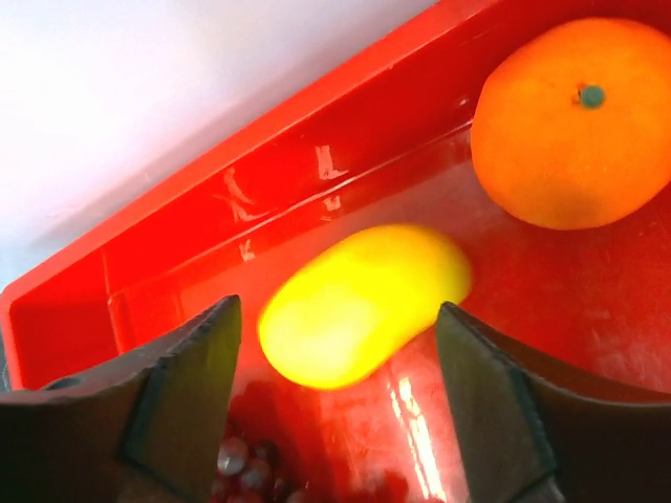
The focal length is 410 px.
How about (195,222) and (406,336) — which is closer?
(406,336)

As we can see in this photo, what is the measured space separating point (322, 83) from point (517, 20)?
77 millimetres

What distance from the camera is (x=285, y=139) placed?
18.6 centimetres

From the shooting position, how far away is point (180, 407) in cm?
9.4

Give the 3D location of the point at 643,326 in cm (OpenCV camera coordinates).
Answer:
(13.3, 3.1, 17.8)

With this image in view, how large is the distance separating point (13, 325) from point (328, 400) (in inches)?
9.26

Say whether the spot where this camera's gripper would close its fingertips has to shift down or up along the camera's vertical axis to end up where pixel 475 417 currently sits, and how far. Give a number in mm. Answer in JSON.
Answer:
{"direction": "down", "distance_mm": 22}

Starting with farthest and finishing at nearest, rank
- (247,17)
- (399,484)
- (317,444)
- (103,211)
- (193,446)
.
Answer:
1. (103,211)
2. (317,444)
3. (399,484)
4. (247,17)
5. (193,446)

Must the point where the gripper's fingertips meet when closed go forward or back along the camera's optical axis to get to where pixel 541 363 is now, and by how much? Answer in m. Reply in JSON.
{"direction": "back", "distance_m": 0.061}

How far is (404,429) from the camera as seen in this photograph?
9.07 inches

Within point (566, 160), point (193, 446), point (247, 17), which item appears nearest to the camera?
point (193, 446)

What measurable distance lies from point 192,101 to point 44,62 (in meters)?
0.065

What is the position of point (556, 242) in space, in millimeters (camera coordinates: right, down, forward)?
(103, -6, 194)

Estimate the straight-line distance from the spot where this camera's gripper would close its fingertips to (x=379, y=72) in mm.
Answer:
93

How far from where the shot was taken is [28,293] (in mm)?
281

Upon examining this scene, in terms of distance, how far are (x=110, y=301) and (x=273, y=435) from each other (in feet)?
0.607

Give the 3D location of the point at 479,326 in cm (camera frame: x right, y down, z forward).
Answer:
(3.9, 2.0, 11.5)

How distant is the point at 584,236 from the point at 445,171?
0.243ft

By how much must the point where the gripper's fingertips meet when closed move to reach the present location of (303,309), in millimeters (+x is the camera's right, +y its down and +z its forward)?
(-14, 4, 31)

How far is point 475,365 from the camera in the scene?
0.104m

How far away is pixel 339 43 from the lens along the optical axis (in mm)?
188

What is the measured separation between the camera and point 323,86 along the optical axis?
170 mm

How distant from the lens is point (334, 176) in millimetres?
236

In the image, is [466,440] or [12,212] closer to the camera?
[466,440]

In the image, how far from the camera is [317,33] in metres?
0.185

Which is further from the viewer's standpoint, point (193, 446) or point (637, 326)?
point (637, 326)

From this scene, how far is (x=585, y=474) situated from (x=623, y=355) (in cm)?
15.2
